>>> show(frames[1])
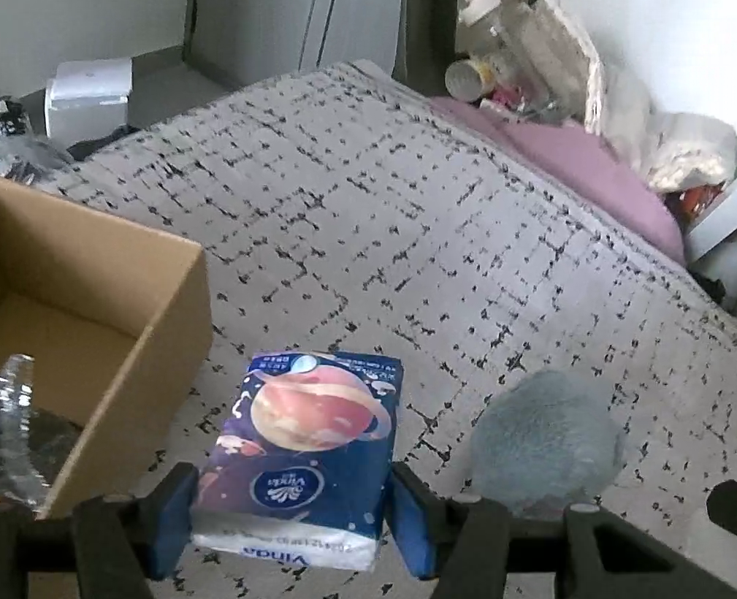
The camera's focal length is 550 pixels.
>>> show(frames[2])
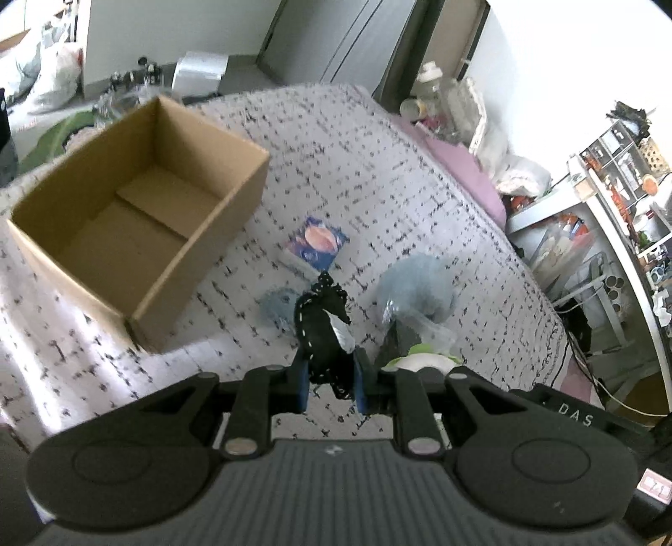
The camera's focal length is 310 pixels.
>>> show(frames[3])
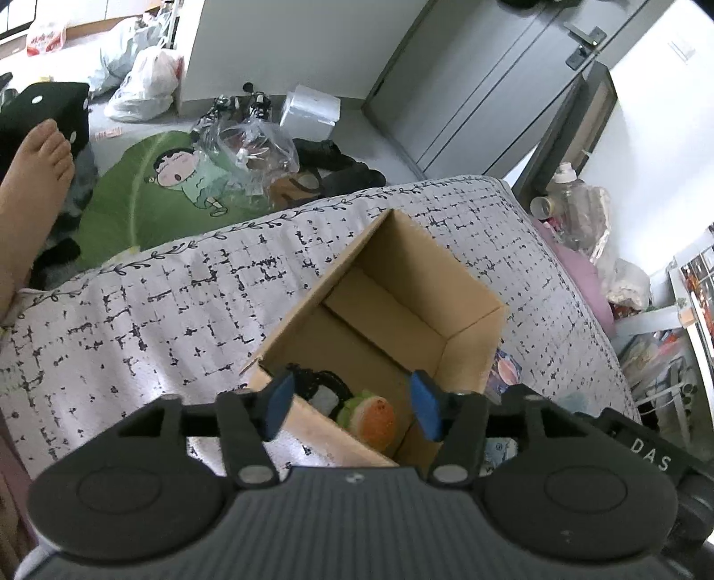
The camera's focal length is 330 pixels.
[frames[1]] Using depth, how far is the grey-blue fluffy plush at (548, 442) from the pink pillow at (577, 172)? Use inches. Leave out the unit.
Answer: 17.8
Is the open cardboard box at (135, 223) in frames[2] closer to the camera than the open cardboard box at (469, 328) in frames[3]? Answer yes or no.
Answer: Yes
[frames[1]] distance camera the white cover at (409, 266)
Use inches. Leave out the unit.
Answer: 16.4
